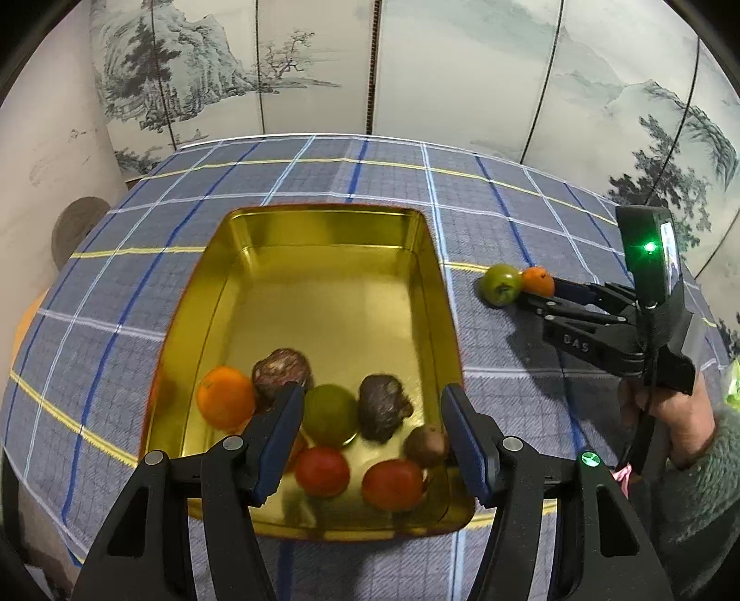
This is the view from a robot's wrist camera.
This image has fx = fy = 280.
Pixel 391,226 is 28 millimeters above the table.
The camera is 181 millimeters above the table.
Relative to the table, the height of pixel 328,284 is 0 millimeters.
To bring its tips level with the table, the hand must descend 55 millimeters.
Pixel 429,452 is 24 millimeters above the table.
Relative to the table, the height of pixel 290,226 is 26 millimeters.
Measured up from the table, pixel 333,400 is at 32 millimeters.
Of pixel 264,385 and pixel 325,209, pixel 325,209 is higher.
